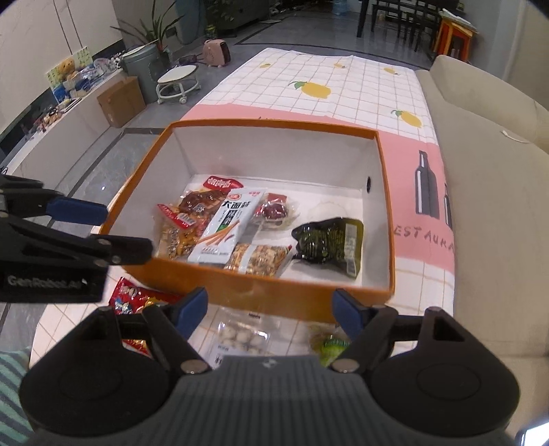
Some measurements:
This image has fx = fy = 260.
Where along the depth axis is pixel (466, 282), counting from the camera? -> about 11.8 in
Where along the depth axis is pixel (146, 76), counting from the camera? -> about 51.4 in
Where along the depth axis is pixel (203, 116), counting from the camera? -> about 21.6 in
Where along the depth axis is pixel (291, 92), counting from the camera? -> about 22.9 in
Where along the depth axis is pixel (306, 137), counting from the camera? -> about 12.7 in
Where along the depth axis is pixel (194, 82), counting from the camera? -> about 57.2 in
